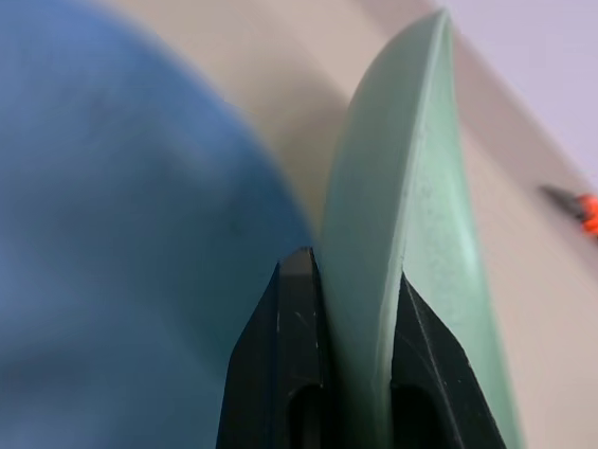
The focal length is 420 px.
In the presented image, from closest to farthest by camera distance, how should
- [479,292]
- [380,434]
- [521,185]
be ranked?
[380,434]
[479,292]
[521,185]

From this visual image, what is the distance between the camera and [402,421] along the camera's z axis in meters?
0.060

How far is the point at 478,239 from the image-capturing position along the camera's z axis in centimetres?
26.4

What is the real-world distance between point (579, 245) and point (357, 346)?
1.332 ft

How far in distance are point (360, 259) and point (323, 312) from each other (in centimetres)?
1.2

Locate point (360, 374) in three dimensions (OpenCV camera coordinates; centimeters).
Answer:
(0.9, 2.3, 6.3)

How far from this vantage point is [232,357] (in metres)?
0.063

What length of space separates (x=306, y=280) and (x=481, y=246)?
21.9 centimetres

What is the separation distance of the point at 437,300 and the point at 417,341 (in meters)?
0.139

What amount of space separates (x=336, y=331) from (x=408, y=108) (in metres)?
0.038

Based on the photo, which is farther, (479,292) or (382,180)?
(479,292)

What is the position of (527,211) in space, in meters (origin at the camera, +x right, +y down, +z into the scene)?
(0.189, -0.011, 0.346)

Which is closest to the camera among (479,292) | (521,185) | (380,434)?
(380,434)

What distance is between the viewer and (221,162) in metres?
0.142

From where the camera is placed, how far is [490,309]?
9.27 inches

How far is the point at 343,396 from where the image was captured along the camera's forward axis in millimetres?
64

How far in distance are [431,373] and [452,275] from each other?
15.9cm

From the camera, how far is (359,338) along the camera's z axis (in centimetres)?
6.4

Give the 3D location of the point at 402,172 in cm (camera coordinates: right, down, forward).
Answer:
(1.6, -0.8, 6.4)

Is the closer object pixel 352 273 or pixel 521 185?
pixel 352 273

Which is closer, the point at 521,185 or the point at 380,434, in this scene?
the point at 380,434

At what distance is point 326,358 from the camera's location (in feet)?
0.212

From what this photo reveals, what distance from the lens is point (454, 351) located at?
64 millimetres
